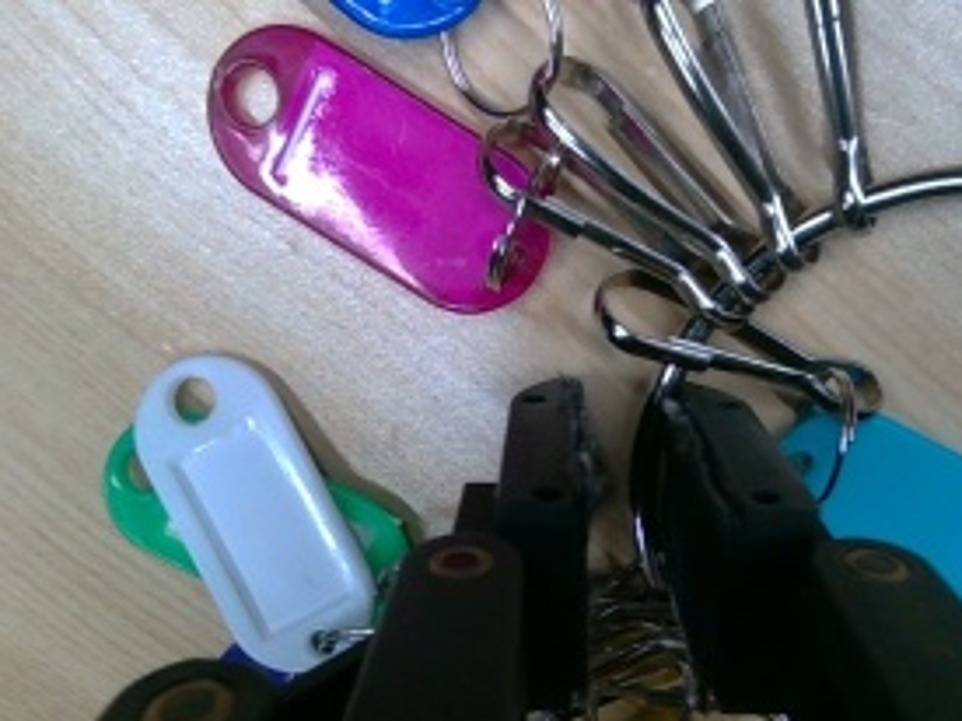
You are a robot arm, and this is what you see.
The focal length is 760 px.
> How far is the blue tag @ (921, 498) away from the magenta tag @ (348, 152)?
~8.9 centimeters.
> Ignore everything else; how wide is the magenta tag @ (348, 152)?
~2.2 centimeters.
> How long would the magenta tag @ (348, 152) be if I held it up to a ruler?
~4.9 centimeters.
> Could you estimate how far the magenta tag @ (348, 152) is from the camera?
~9.8 centimeters.
